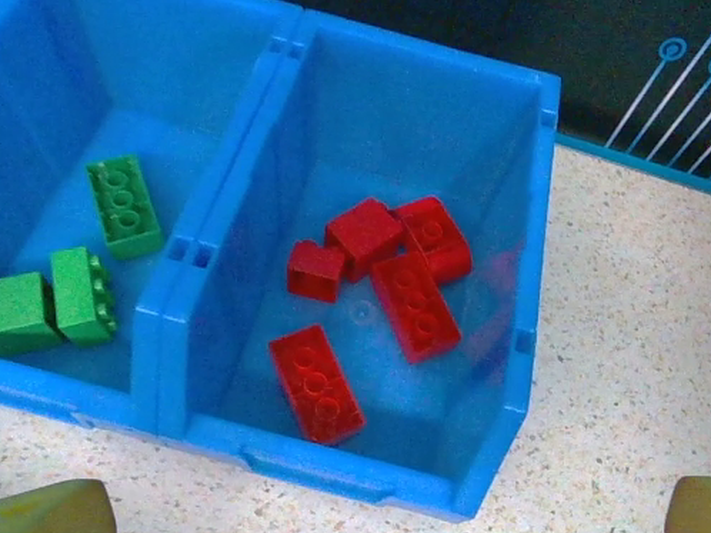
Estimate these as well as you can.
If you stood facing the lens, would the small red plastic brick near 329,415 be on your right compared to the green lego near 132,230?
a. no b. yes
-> a
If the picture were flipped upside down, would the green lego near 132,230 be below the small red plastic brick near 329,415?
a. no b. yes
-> b
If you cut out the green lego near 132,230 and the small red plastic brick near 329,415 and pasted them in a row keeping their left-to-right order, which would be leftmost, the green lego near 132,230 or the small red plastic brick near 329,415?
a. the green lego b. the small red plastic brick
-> a
